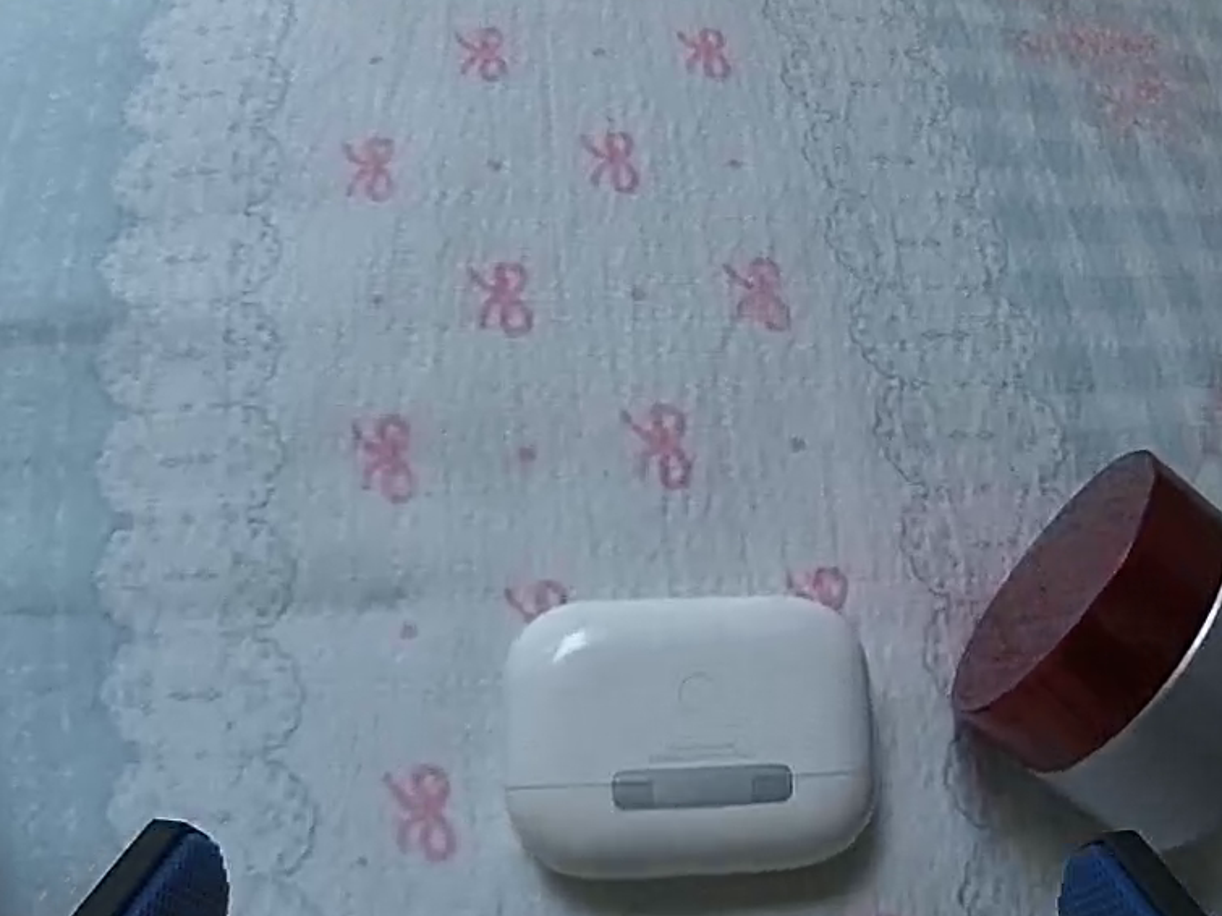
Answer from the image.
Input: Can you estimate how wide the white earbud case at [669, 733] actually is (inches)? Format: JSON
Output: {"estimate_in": 2.2}
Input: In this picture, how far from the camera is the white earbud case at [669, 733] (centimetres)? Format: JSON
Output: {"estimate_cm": 14.7}
